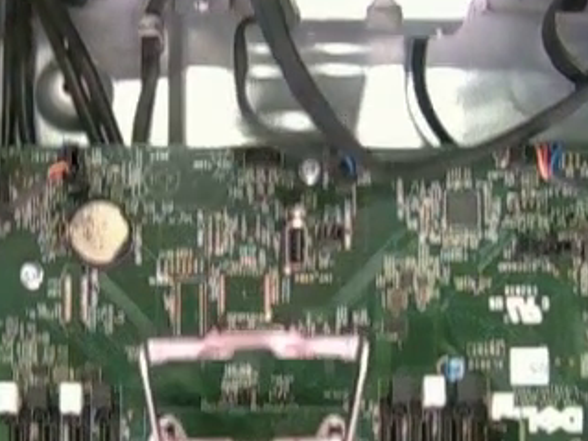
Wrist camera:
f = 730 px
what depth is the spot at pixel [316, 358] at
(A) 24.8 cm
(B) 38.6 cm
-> A
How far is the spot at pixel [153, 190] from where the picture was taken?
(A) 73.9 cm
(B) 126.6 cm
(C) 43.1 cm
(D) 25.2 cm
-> D
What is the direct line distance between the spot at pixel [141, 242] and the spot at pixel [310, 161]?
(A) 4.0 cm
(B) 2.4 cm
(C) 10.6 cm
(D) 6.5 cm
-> D
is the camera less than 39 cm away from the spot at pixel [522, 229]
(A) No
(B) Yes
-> B
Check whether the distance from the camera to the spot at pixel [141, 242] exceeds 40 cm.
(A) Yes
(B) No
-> B
